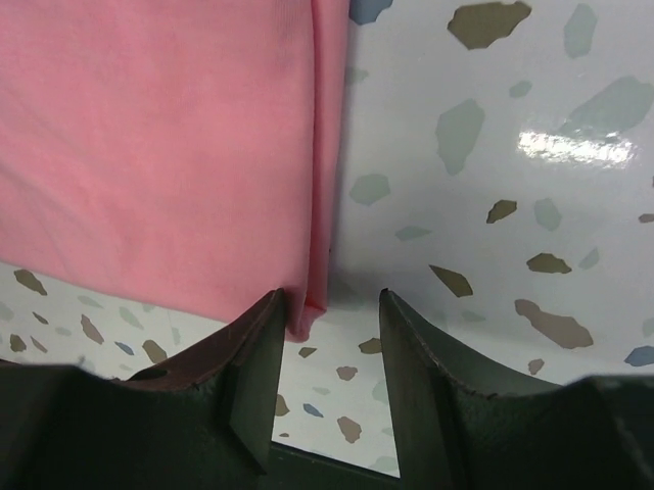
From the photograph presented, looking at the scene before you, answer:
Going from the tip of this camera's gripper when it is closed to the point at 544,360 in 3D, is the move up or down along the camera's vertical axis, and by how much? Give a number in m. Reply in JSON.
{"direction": "down", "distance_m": 0.024}

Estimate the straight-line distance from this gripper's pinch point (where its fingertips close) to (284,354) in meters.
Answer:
0.06

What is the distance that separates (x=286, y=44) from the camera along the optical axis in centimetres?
11.0

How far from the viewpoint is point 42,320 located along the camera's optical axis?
231 mm

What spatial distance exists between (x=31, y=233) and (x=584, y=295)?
223 millimetres

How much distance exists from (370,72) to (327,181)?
3.5 cm

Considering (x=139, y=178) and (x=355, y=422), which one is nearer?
(x=139, y=178)

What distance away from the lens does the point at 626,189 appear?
0.11 meters

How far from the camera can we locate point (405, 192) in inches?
5.18

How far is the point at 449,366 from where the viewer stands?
3.08 inches

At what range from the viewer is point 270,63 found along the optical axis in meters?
0.11

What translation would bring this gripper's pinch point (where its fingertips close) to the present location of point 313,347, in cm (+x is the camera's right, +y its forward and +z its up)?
(-0.9, 3.2, -2.6)

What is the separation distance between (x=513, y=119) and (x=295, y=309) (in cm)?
9.7

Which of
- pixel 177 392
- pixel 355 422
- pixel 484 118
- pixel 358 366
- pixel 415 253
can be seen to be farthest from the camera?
pixel 355 422

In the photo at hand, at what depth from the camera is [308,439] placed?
22.0 cm

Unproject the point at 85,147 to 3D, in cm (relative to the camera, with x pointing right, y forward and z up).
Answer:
(-9.0, 14.4, 3.8)

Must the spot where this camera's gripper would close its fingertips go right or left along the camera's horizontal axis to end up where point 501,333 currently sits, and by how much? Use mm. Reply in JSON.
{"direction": "right", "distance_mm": 64}

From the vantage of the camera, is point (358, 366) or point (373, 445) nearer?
point (358, 366)

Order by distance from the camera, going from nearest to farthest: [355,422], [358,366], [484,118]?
[484,118] → [358,366] → [355,422]

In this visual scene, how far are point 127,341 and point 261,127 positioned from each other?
15.8 centimetres

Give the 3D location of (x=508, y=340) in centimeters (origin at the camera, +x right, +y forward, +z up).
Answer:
(6.5, 15.1, -3.4)

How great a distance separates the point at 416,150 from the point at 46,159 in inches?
5.37

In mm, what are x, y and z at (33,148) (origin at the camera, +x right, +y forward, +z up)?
(-113, 148, 39)

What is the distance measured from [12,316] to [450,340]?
26.3 centimetres

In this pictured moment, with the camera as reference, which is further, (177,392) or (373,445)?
(373,445)

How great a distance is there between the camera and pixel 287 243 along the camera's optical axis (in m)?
0.14

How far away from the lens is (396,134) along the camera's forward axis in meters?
0.12
